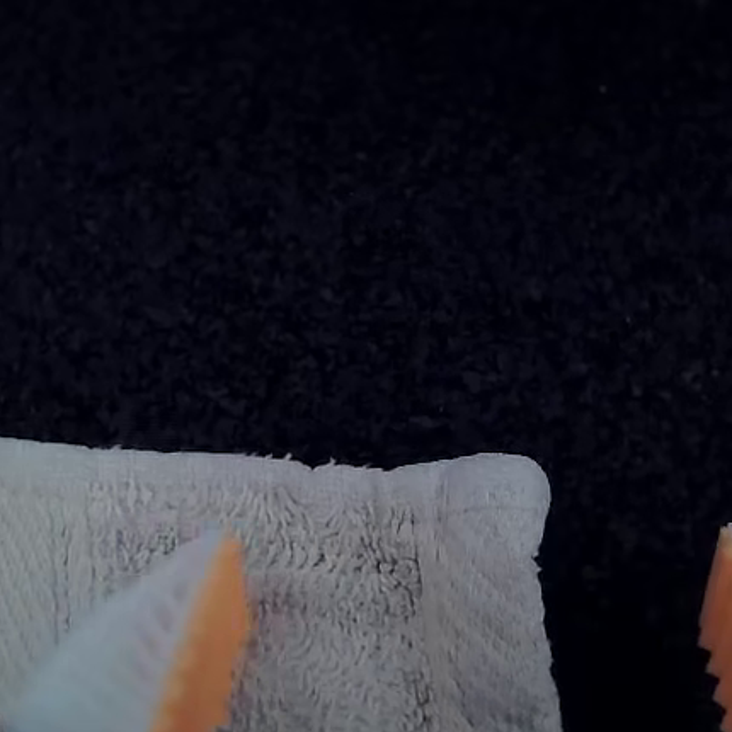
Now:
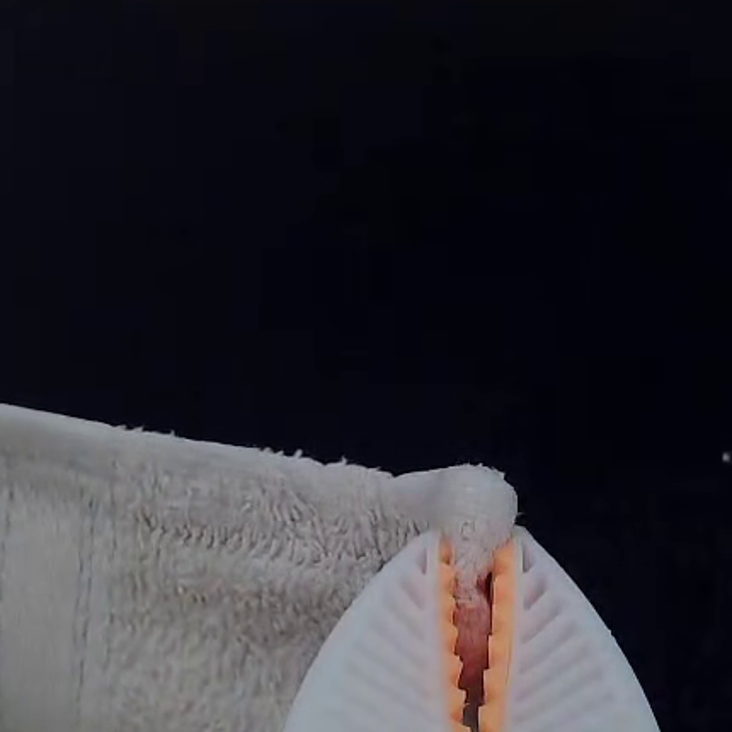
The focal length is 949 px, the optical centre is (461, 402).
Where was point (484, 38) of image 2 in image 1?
out of view
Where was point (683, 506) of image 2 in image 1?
[670, 244]
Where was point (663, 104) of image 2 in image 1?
out of view
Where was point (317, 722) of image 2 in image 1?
moved
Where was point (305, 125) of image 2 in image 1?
out of view
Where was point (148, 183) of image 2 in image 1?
out of view
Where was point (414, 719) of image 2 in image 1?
moved
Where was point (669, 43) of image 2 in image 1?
out of view
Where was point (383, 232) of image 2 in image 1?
out of view
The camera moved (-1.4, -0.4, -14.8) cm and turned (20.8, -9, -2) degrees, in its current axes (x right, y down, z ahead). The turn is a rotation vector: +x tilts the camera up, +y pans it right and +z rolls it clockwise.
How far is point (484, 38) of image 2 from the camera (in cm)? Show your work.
Match in image 1: out of view, so can't triangulate
Estimated depth ≈ 45.4 cm
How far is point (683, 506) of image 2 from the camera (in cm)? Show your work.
Match in image 1: (670, 244)
Lens distortion: too large to triangulate
Estimated depth ≈ 27.9 cm
